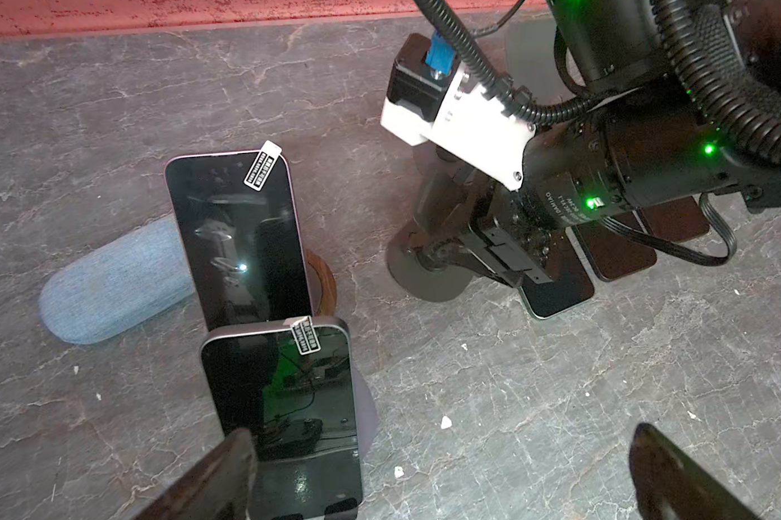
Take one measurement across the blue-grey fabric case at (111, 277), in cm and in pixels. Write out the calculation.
Physical size ~ 6.4 cm
Opposite edges: (97, 248), (136, 325)
Size in the image = sqrt((136 - 97)**2 + (325 - 248)**2) = 86 px
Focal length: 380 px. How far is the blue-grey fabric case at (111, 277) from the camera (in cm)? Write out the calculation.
Depth = focal length * physical size / size in the image = 380 * 6.4 / 86 = 28.3 cm
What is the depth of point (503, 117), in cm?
20.3
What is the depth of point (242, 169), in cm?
23.6
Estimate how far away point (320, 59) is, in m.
0.47
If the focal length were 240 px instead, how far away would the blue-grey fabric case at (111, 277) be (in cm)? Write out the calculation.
Depth = focal length * physical size / size in the image = 240 * 6.4 / 86 = 17.9 cm
